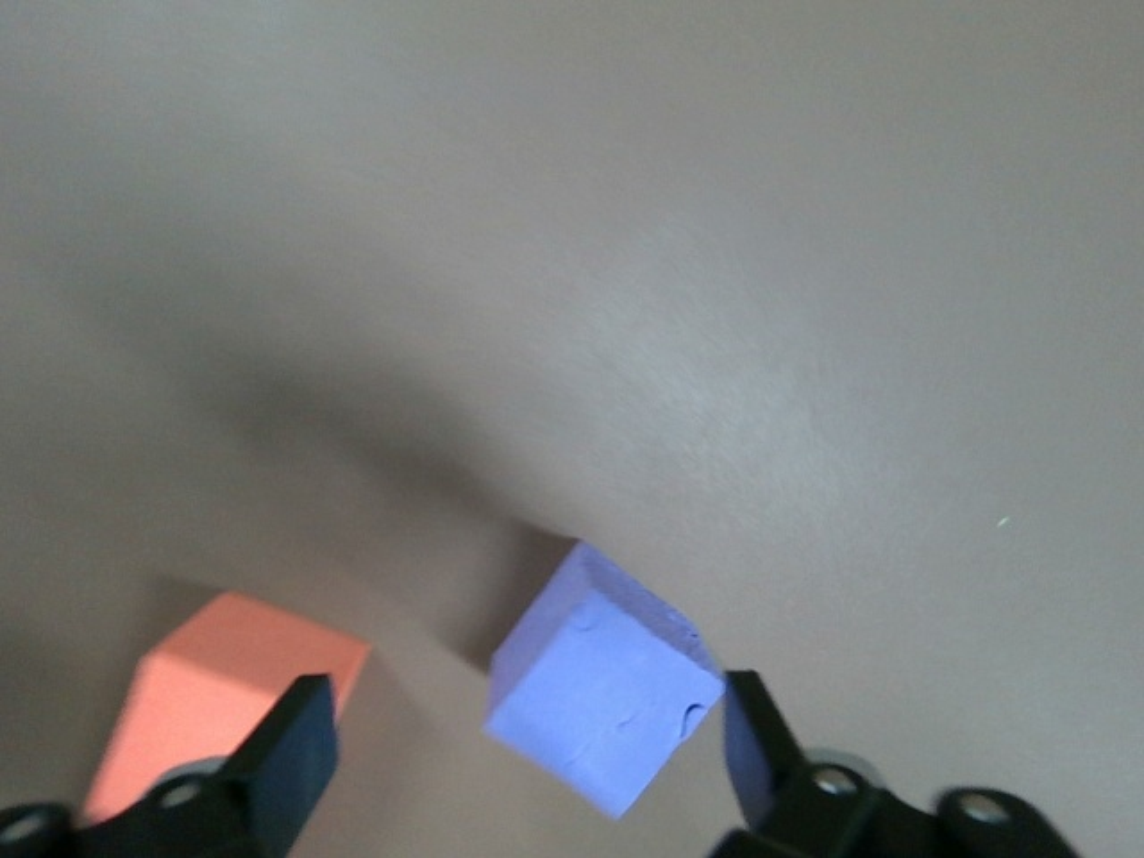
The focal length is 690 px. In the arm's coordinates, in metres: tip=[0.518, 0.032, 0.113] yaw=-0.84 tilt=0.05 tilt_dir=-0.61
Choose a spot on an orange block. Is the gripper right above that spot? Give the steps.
Orange block: at (208, 683)
Spot straight below the gripper: (532, 550)
Offset right in the picture ≈ -0.103 m
Offset up in the picture ≈ -0.024 m
Picture right, in the arm's axes = (cos(yaw), sin(yaw)) = (cos(-0.84), sin(-0.84)) = (0.667, -0.745)
Picture up, in the arm's axes = (-sin(yaw), cos(yaw)) = (0.745, 0.667)
Move = offset right × picture right + offset up × picture up = -0.103 × (0.667, -0.745) + (-0.024) × (0.745, 0.667) = (-0.087, 0.061) m
Goal = tip + move = (0.518, 0.032) + (-0.087, 0.061) = (0.431, 0.093) m
Length of the move = √((-0.087)² + 0.061²) = 0.106 m
Lined up (within 0.02 m)? 0.106 ≥ 0.02, so no
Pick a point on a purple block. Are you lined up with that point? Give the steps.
Purple block: at (605, 678)
Spot straight below the gripper: (532, 550)
Offset right in the picture ≈ 0.023 m
Offset up in the picture ≈ -0.026 m
Picture right, in the arm's axes = (cos(yaw), sin(yaw)) = (cos(-0.84), sin(-0.84)) = (0.667, -0.745)
Picture up, in the arm's axes = (-sin(yaw), cos(yaw)) = (0.745, 0.667)
Move = offset right × picture right + offset up × picture up = 0.023 × (0.667, -0.745) + (-0.026) × (0.745, 0.667) = (-0.004, -0.034) m
Goal = tip + move = (0.518, 0.032) + (-0.004, -0.034) = (0.514, -0.002) m
Length of the move = √((-0.004)² + (-0.034)²) = 0.034 m
Lined up (within 0.02 m)? 0.034 ≥ 0.02, so no
